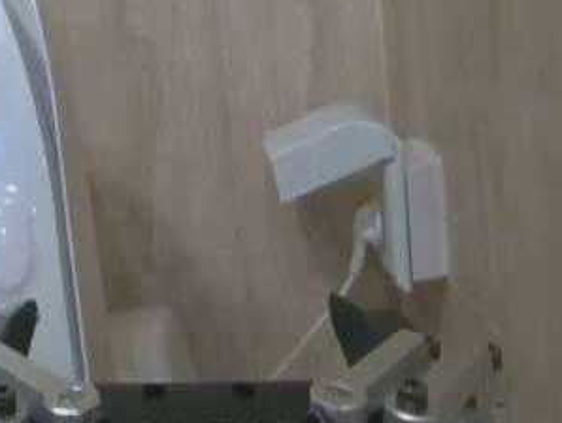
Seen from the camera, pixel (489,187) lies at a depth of 51.5 centimeters.
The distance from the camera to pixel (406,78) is 66.6 centimeters.
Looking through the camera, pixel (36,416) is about 13.4 centimeters away.
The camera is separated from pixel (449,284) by 62.5 centimeters.
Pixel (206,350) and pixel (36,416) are 62.9 centimeters apart.
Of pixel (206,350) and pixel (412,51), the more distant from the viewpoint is pixel (206,350).
